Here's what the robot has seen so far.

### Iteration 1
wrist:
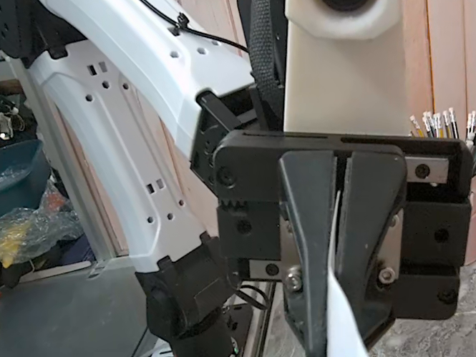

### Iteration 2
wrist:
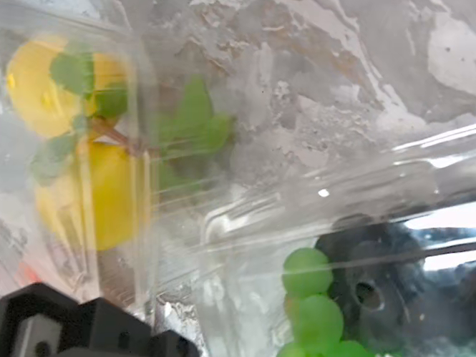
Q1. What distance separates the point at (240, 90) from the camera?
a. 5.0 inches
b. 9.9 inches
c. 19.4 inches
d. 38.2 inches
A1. b.

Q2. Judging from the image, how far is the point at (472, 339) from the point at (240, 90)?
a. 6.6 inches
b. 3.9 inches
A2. a.

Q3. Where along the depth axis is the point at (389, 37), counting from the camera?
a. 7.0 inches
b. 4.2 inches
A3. a.

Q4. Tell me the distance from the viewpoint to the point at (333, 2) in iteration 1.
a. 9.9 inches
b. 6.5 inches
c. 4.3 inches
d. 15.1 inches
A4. b.

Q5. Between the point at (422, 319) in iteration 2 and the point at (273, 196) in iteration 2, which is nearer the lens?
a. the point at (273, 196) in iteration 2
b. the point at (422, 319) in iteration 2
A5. b.

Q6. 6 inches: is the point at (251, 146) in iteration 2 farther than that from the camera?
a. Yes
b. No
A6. a.

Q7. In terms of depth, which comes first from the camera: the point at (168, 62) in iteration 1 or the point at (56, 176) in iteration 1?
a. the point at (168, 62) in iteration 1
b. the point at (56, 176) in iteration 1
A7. a.

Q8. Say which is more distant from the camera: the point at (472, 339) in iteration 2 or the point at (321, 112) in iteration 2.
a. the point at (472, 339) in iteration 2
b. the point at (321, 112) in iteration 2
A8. b.

